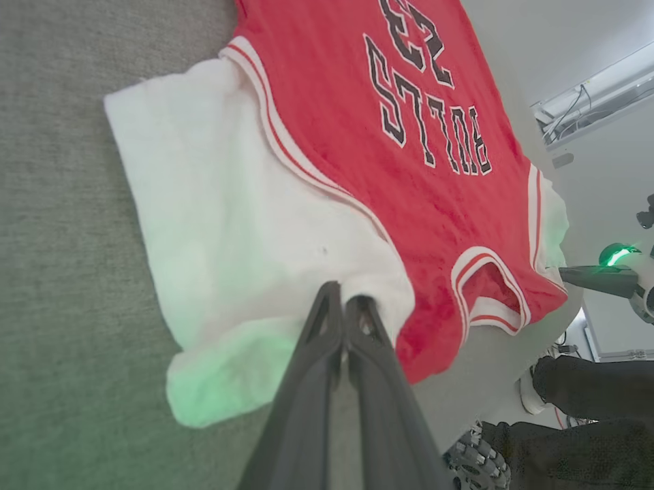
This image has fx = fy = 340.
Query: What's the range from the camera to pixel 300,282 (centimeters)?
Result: around 13.5 centimeters
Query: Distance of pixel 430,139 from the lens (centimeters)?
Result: around 24.2 centimeters
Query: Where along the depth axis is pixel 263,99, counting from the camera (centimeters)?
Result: around 15.3 centimeters
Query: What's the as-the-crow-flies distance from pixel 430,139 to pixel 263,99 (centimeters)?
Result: around 13.9 centimeters
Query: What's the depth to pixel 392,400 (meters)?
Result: around 0.062 meters
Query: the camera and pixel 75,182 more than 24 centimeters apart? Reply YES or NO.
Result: NO
